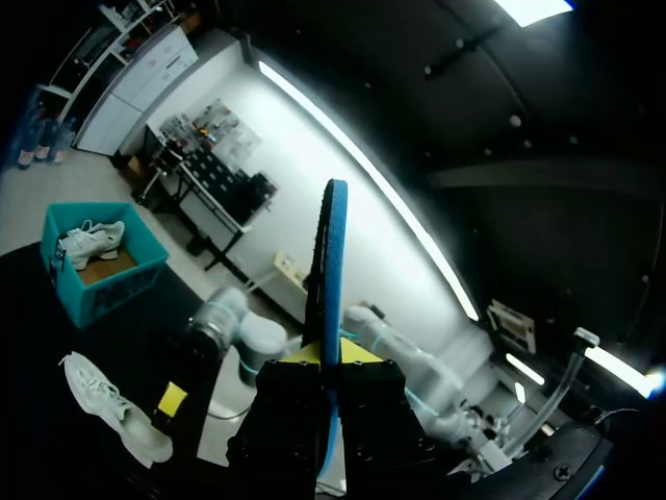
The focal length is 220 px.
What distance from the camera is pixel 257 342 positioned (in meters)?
0.398

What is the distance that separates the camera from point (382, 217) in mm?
3341

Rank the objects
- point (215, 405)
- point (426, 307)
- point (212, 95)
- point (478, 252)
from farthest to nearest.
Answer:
point (426, 307) > point (478, 252) > point (212, 95) > point (215, 405)

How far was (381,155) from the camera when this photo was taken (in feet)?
9.345

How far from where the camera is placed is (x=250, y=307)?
2.766m

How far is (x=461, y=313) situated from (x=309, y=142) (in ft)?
14.547

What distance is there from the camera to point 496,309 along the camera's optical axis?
2.726 meters

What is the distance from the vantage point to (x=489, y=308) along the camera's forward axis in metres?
2.902

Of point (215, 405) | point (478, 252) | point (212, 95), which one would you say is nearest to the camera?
point (215, 405)

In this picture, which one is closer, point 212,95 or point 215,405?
point 215,405

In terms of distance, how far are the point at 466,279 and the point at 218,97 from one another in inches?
206.34

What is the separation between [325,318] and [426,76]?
2.577m

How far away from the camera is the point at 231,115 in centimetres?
255.9

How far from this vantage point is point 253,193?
251.2 centimetres

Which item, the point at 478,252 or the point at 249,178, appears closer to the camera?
the point at 249,178

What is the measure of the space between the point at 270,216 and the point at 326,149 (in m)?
1.277

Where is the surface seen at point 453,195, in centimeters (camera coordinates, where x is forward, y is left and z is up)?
(302.8, -189.0, 95.5)

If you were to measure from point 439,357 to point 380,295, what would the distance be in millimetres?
2322

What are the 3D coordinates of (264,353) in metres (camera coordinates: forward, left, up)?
(0.393, 0.137, -0.195)

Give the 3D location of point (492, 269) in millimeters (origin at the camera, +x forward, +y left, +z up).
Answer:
(3379, -3012, -257)

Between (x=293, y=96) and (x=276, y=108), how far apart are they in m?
0.417

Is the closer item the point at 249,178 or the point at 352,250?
the point at 249,178

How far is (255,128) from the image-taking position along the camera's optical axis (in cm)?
268.9
